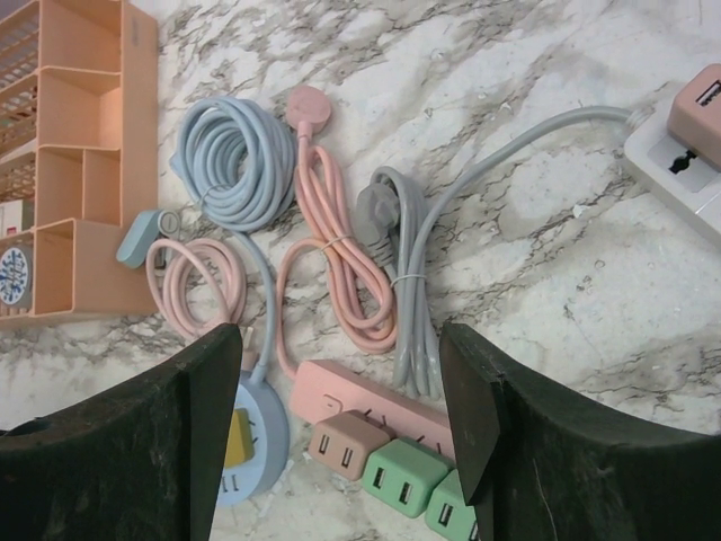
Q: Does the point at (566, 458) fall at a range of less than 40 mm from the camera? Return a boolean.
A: False
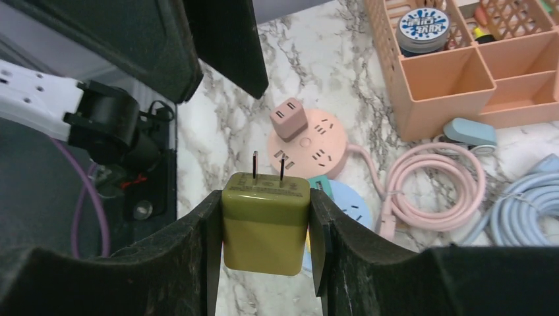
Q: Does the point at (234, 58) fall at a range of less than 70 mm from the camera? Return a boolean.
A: False
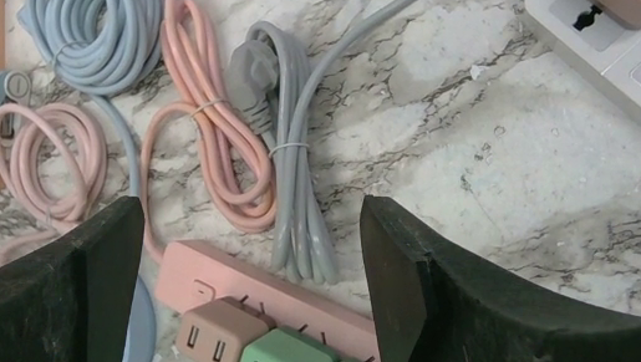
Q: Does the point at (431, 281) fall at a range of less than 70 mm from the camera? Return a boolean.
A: False
